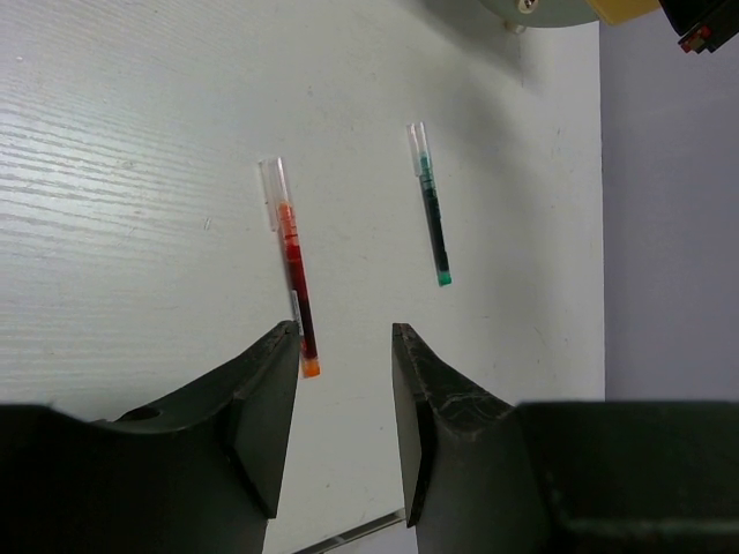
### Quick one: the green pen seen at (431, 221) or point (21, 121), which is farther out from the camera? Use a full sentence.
Of point (21, 121) and the green pen seen at (431, 221), the one with the larger depth is the green pen seen at (431, 221).

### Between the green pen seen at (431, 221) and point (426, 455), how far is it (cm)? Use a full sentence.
The segment joining point (426, 455) and the green pen seen at (431, 221) has a length of 33.4 centimetres.

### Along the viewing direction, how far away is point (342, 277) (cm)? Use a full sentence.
The estimated depth of point (342, 277) from the camera is 32.4 centimetres.

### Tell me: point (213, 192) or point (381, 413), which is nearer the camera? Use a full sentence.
Checking point (213, 192) against point (381, 413), the one with less depth is point (213, 192).

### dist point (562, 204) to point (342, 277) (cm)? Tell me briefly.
Point (562, 204) and point (342, 277) are 40.3 centimetres apart.

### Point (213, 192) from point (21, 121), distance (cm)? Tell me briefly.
The 3D distance between point (213, 192) and point (21, 121) comes to 9.1 centimetres.

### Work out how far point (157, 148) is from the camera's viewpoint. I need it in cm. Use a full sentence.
Judging by eye, point (157, 148) is 23.7 centimetres from the camera.

